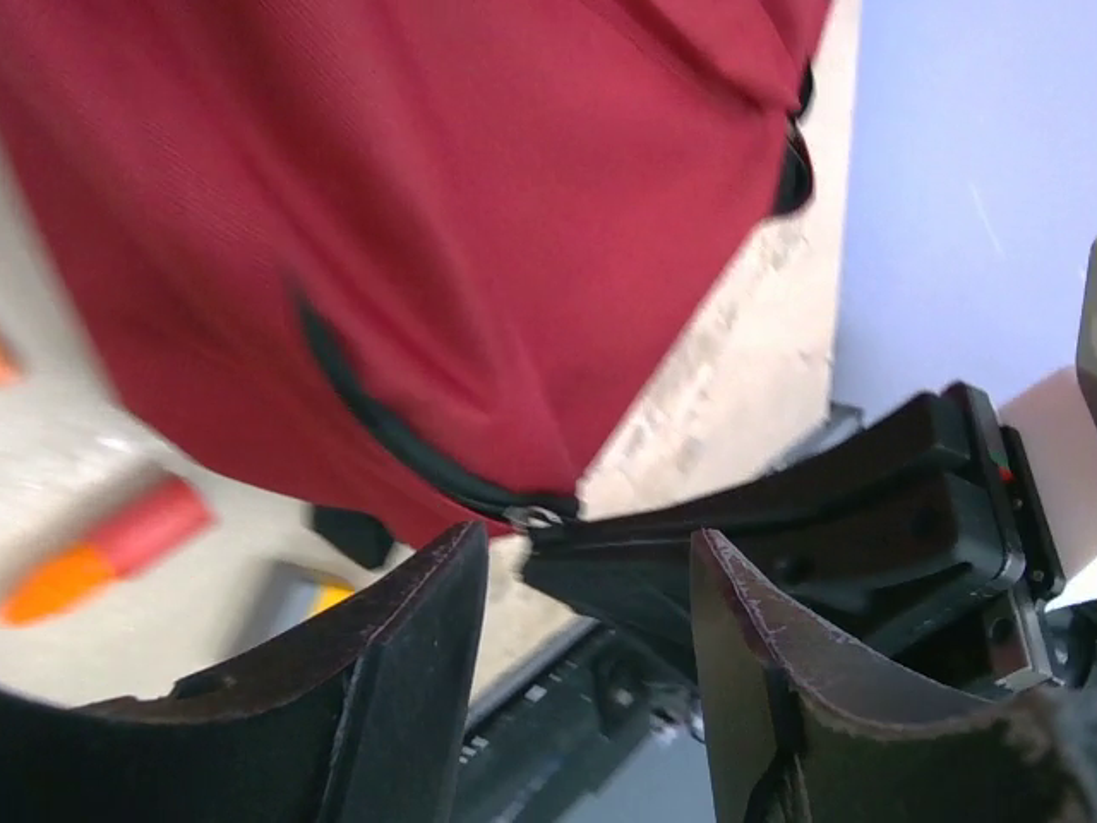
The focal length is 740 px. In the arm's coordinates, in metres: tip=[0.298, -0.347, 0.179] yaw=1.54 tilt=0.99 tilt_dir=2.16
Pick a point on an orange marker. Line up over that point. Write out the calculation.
Orange marker: at (153, 523)
Spot straight below the gripper: (422, 467)
Offset right in the image ≈ -0.030 m
Offset up in the image ≈ -0.037 m
Image right, in the arm's axes = (cos(yaw), sin(yaw)) = (cos(1.54), sin(1.54)) = (0.031, 1.000)
Image up, in the arm's axes = (-sin(yaw), cos(yaw)) = (-1.000, 0.031)
Move = offset right × image right + offset up × image up = -0.030 × (0.031, 1.000) + (-0.037) × (-1.000, 0.031) = (0.036, -0.031) m
New position = tip + move = (0.298, -0.347) + (0.036, -0.031) = (0.334, -0.378) m
Distance to move = √(0.036² + (-0.031)²) = 0.048 m
Already lined up (within 0.02 m)? 0.048 ≥ 0.02, so no
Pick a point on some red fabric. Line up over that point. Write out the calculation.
Red fabric: at (485, 167)
Spot straight below the gripper: (422, 467)
Offset right in the image ≈ 0.064 m
Offset up in the image ≈ 0.069 m
Image right, in the arm's axes = (cos(yaw), sin(yaw)) = (cos(1.54), sin(1.54)) = (0.031, 1.000)
Image up, in the arm's axes = (-sin(yaw), cos(yaw)) = (-1.000, 0.031)
Move = offset right × image right + offset up × image up = 0.064 × (0.031, 1.000) + 0.069 × (-1.000, 0.031) = (-0.067, 0.066) m
New position = tip + move = (0.298, -0.347) + (-0.067, 0.066) = (0.231, -0.281) m
Distance to move = √((-0.067)² + 0.066²) = 0.094 m
Already lined up (within 0.02 m)? 0.094 ≥ 0.02, so no
